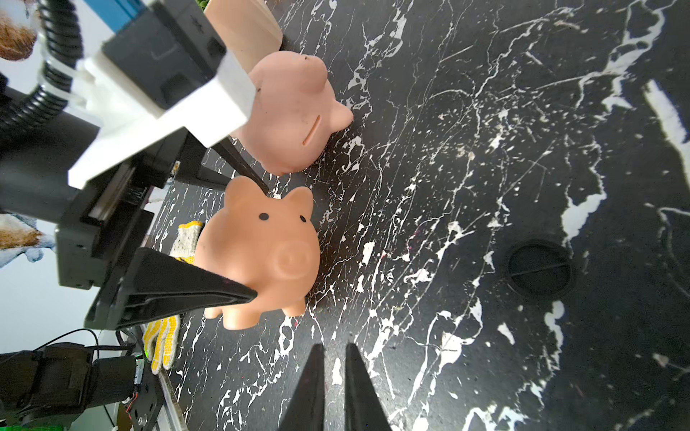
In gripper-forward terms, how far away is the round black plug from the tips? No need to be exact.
About 6 cm.
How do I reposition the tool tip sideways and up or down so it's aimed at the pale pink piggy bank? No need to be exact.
Left 4 cm, then up 7 cm.
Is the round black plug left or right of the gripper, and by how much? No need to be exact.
Right 12 cm.
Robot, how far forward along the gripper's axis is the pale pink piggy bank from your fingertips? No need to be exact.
About 18 cm.
